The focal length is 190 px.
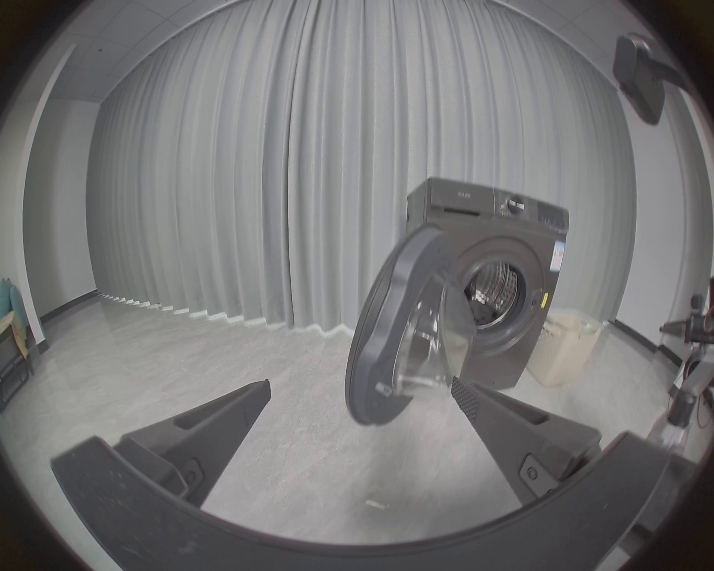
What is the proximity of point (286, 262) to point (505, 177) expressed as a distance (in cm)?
145.2

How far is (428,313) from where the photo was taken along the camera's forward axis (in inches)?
12.50

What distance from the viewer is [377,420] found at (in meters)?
0.303

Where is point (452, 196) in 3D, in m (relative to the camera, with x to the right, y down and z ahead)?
(0.287, -0.262, 0.506)

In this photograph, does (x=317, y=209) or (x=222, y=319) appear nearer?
(x=317, y=209)

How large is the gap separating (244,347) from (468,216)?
1.281 m

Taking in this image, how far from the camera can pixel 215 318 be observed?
51.36 inches

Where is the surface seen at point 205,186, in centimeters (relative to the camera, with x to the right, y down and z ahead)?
(-102.7, -67.9, 102.3)

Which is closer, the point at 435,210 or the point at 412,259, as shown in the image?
the point at 412,259

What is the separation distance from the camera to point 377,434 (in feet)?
1.942

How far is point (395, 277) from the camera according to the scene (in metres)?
0.270

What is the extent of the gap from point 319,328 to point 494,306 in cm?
104.9

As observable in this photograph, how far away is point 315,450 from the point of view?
1.709 feet

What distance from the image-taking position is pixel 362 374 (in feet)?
0.823

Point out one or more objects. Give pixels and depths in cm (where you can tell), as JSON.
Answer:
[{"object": "machine", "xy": [490, 216], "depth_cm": 50.7}, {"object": "door", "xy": [379, 320], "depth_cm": 26.4}, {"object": "basket", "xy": [567, 346]}]

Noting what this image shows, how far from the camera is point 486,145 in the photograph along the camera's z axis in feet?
2.748

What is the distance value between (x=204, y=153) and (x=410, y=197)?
54.69 inches

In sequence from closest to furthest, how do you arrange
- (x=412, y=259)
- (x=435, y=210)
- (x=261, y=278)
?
(x=412, y=259) < (x=435, y=210) < (x=261, y=278)
